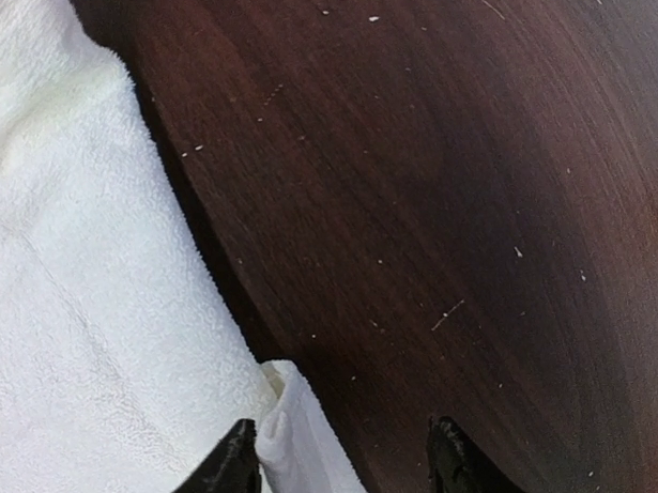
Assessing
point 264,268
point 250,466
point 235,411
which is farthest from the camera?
point 264,268

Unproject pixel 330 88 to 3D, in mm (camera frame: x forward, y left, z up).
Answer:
(132, 0, 62)

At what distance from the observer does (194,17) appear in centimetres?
12.3

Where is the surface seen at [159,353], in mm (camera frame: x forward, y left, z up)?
(107, 55, -35)

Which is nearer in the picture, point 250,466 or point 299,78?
point 250,466

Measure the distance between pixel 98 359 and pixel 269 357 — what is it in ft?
0.209

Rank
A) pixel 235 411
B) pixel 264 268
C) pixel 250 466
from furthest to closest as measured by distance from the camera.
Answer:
1. pixel 264 268
2. pixel 235 411
3. pixel 250 466

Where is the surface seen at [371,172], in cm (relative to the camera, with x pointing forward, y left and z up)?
(13.4, -1.6, 2.8)

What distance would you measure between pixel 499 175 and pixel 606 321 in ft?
0.347

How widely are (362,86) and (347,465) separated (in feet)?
0.476

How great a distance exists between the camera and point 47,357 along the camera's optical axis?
0.107 m

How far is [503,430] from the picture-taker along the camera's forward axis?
0.461 feet

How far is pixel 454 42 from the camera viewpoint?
0.472ft

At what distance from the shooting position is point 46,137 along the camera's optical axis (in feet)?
0.332

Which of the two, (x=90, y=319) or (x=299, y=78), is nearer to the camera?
(x=90, y=319)

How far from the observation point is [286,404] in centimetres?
10.2

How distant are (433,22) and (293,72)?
0.074 metres

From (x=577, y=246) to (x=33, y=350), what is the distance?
9.73 inches

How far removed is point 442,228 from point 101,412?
14.9cm

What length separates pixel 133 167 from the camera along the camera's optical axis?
0.352ft

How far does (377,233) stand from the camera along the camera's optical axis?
5.24 inches

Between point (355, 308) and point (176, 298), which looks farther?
point (355, 308)

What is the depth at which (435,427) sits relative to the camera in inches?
3.50
